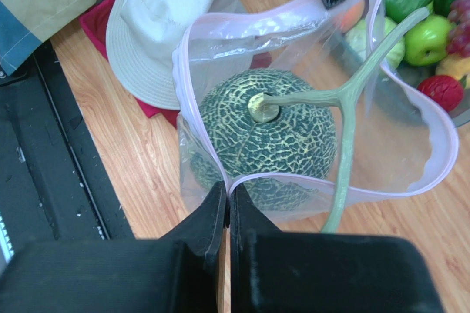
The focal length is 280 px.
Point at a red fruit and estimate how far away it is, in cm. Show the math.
Pixel: (439, 91)
Edges: (433, 76), (462, 99)
Apparent size = √((462 − 433)² + (99 − 76)²) = 37 px
Actual size ≈ 5.9 cm
Depth = focal length × actual size ÷ apparent size = 280 × 5.9 ÷ 37 = 44.6 cm
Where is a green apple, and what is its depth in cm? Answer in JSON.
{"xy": [430, 39], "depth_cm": 45.4}
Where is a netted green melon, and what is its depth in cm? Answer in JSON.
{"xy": [266, 131], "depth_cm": 16.4}
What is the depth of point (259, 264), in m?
0.033
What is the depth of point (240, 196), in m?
0.120
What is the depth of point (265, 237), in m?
0.035
